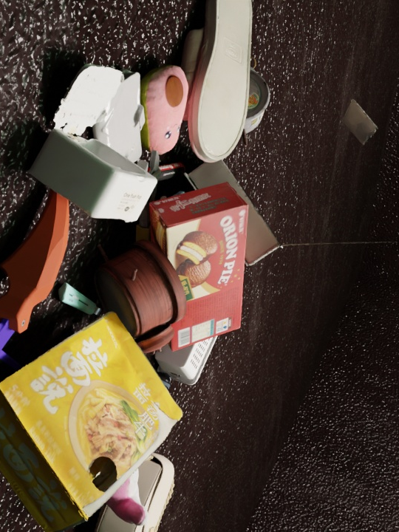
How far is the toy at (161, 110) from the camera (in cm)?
85.5
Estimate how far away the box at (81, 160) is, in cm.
70.0
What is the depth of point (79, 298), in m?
0.850
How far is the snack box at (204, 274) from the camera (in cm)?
92.5
